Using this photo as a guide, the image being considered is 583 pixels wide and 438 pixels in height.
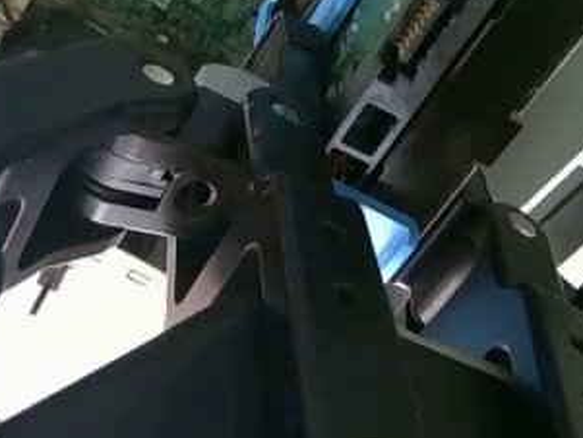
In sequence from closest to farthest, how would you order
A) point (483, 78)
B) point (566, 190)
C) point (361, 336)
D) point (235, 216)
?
point (361, 336) → point (235, 216) → point (483, 78) → point (566, 190)

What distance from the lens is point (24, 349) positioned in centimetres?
60.5

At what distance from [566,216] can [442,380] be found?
0.214 metres

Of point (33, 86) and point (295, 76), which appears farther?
point (295, 76)

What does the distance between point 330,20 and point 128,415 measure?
0.335 feet

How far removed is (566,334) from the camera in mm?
96

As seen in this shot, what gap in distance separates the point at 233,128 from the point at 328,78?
31mm

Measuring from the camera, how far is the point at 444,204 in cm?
13.3

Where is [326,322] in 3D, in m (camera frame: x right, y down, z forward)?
(0.004, 0.010, 0.078)

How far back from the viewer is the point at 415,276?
129mm

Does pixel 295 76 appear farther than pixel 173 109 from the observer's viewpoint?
Yes

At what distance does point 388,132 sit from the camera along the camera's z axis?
0.425 ft

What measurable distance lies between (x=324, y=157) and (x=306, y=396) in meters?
0.049

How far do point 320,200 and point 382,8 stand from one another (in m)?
0.052

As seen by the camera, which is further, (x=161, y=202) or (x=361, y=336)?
(x=161, y=202)

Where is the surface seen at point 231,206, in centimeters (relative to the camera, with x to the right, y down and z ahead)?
(-0.8, -0.2, 10.9)

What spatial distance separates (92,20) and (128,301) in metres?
0.226

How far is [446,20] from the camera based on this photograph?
0.120 meters

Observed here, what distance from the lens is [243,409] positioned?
0.243ft

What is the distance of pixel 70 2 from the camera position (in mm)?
410

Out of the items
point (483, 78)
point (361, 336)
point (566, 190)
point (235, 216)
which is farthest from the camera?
point (566, 190)

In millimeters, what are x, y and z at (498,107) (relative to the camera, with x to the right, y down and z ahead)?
(35, -19, 126)

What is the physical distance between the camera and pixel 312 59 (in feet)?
0.481
